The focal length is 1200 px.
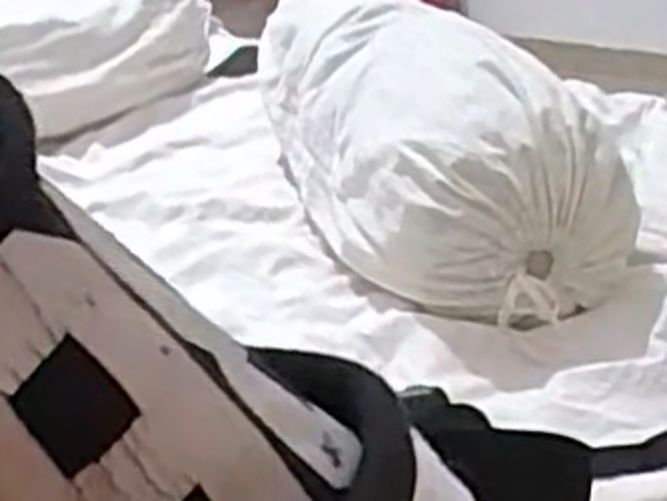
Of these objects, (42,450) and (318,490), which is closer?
(42,450)

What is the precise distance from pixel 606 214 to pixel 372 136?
0.701ft

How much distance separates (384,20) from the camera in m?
1.154

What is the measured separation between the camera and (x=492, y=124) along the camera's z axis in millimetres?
901

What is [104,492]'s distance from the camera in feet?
0.469

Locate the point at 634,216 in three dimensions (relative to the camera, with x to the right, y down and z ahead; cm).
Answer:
(23.9, -2.7, 94.1)

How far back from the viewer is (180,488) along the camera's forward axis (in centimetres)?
14.9

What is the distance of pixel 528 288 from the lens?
2.924ft

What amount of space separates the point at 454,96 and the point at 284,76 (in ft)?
1.235

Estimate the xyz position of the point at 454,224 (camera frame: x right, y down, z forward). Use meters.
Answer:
(0.092, -0.020, 0.905)

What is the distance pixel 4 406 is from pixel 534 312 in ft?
2.555

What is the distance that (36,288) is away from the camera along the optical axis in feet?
0.462

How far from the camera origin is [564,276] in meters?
0.904

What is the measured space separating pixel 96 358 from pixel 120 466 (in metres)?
0.013

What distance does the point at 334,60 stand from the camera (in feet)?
3.885

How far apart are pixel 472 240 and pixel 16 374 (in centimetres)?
78.1

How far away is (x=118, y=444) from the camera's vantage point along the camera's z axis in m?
0.143

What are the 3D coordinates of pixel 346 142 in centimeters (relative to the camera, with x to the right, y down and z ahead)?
(1.2, -9.5, 107.4)

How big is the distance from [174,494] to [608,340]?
2.559ft

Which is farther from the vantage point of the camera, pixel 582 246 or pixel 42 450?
pixel 582 246

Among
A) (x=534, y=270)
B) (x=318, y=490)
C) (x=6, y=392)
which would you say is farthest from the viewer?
(x=534, y=270)

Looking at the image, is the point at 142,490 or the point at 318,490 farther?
the point at 318,490

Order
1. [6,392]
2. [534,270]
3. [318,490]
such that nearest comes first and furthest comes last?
1. [6,392]
2. [318,490]
3. [534,270]
